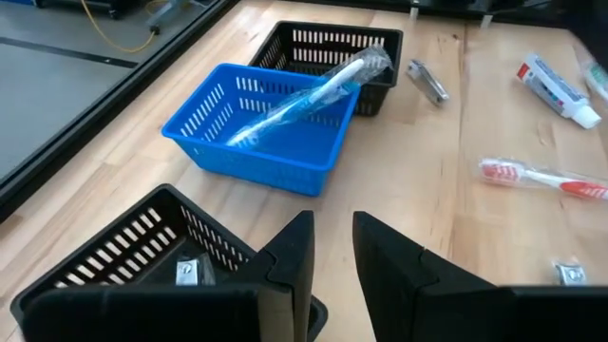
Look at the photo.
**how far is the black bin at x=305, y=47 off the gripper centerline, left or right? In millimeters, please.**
left by 13

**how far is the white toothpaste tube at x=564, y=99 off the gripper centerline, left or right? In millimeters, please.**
right by 263

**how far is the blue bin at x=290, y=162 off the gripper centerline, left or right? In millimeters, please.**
left by 23

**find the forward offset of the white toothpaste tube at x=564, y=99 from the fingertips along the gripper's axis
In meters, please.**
0.236

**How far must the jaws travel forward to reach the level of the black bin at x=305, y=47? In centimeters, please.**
33.1

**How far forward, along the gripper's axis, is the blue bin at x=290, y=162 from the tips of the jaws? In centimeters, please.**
12.7

